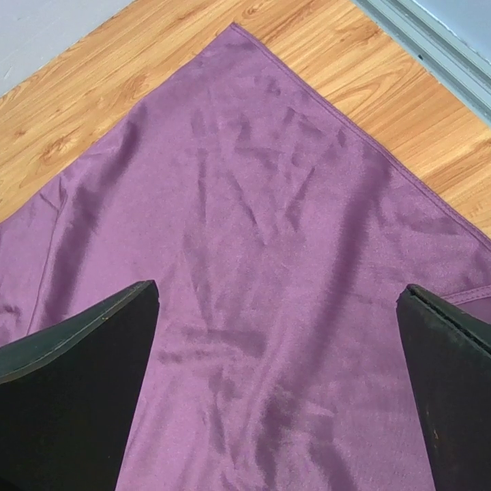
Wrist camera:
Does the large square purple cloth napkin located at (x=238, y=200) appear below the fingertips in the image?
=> no
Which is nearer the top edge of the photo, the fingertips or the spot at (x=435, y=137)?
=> the spot at (x=435, y=137)
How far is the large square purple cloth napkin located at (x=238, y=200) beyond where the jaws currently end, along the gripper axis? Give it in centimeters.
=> approximately 20.0 cm
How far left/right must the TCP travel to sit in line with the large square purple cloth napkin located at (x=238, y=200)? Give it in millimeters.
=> 35 mm left
